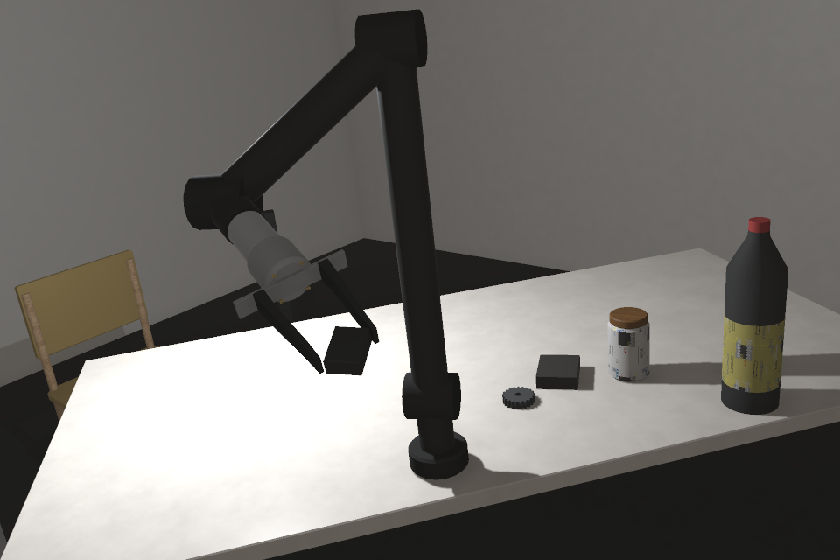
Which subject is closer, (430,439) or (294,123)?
(294,123)

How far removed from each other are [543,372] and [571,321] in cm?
28.6

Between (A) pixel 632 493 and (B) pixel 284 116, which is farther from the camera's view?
(A) pixel 632 493

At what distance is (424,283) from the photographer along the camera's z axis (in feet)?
3.386

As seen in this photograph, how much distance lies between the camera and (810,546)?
2193mm

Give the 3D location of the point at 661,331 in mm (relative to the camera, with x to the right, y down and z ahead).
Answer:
(487, 103, 1522)

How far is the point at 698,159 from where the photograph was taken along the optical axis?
3791 mm

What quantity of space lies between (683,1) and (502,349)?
276.4 cm

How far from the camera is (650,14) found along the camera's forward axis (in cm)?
371.1

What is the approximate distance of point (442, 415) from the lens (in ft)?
3.592

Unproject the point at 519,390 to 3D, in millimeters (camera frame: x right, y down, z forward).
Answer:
(175, 195, 1324)

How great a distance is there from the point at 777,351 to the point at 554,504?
1468mm

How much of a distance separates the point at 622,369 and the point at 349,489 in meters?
0.530

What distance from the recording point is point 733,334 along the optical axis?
1179mm

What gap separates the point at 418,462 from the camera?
1123 mm

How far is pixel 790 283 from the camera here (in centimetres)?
369.5

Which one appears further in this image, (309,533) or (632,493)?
(632,493)
